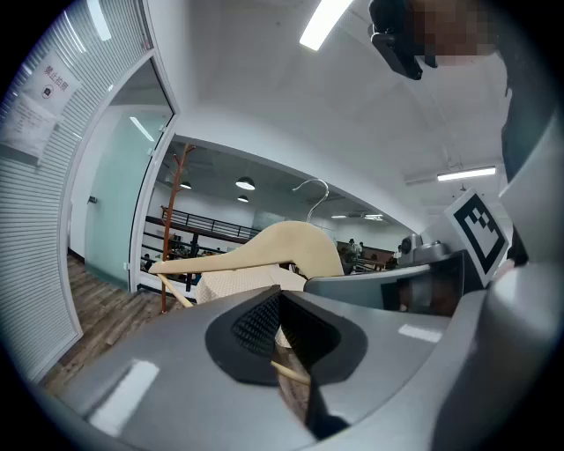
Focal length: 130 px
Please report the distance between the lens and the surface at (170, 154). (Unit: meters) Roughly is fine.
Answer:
~3.72 meters
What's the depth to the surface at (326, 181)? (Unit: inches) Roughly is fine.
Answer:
~85 inches
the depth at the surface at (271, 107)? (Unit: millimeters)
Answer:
~1827 millimeters
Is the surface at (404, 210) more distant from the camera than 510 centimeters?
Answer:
nope
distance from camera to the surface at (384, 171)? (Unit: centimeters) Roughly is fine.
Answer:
~278 centimeters
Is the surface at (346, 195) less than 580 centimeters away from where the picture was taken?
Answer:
yep
